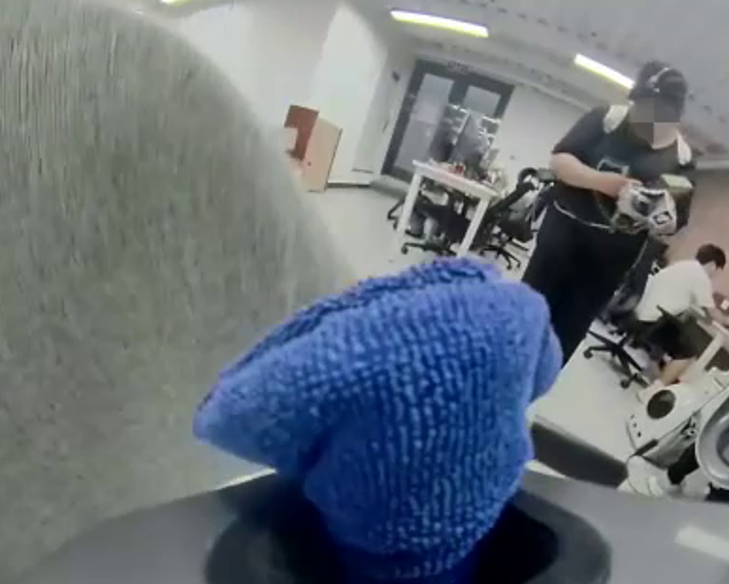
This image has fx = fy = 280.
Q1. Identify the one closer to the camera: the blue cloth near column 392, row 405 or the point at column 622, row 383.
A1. blue cloth near column 392, row 405

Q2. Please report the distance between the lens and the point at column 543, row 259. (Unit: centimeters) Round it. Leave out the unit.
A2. 112

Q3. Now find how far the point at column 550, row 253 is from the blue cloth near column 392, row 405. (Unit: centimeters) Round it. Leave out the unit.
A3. 130

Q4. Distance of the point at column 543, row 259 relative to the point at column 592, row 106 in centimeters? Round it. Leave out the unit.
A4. 421

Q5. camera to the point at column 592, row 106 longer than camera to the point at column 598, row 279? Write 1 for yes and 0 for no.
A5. 1

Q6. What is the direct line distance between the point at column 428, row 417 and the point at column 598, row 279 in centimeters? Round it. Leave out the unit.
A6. 131

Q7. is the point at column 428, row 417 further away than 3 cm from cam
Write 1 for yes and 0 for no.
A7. 1

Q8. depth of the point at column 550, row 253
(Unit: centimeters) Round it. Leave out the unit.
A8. 107

